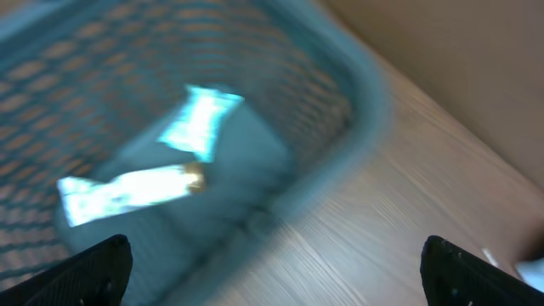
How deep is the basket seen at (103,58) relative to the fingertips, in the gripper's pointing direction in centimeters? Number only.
25.2
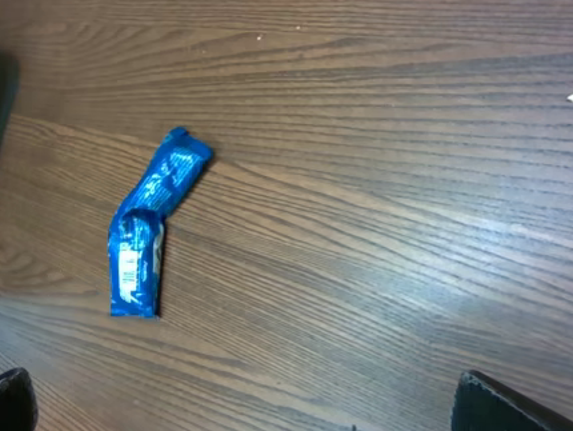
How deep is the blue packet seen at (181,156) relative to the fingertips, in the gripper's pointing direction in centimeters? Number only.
31.1
